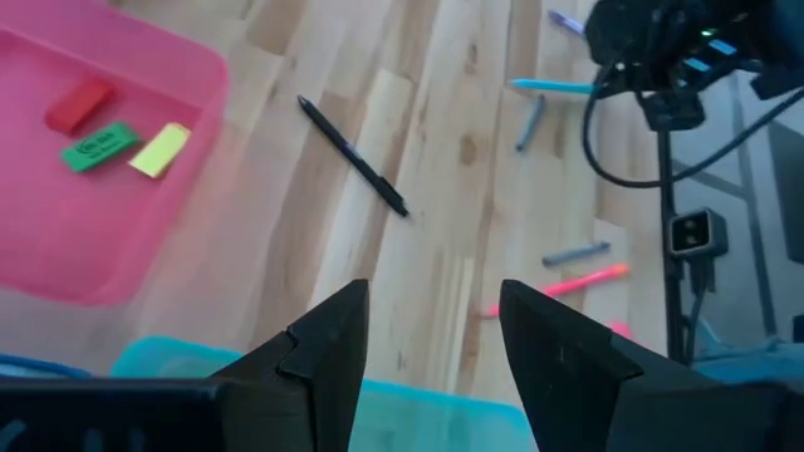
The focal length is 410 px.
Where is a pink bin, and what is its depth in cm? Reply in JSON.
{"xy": [84, 224], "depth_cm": 28.5}
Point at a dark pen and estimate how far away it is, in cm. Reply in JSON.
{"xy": [374, 180], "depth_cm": 36.3}
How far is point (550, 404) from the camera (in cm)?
8.0
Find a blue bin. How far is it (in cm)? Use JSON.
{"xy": [411, 419], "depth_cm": 31.5}
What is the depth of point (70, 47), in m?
0.312
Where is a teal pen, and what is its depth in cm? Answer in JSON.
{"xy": [579, 88], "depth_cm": 48.7}
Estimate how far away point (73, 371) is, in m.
0.254
